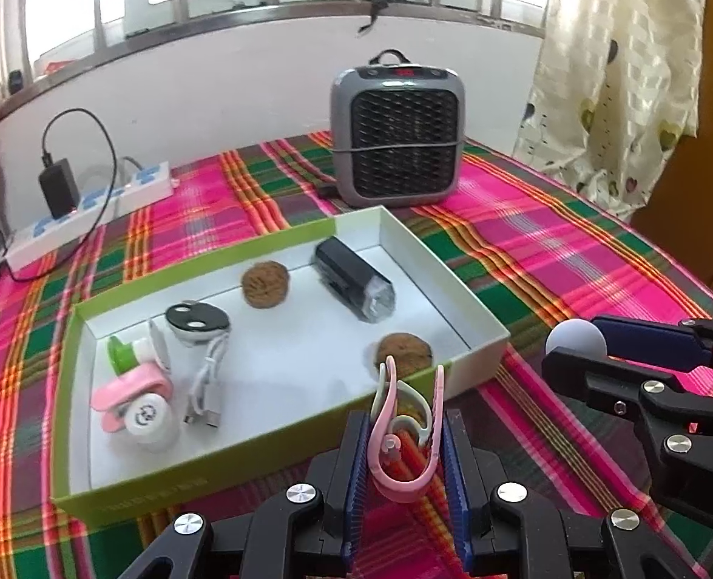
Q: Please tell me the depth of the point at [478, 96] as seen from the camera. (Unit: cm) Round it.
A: 64cm
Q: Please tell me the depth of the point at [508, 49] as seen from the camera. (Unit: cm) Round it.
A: 59cm
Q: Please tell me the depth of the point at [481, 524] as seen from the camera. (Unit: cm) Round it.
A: 6cm
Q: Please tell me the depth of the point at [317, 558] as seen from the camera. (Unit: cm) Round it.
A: 6cm
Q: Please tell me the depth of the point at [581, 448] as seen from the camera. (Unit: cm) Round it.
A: 16cm
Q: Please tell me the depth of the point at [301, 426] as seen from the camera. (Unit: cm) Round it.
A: 14cm
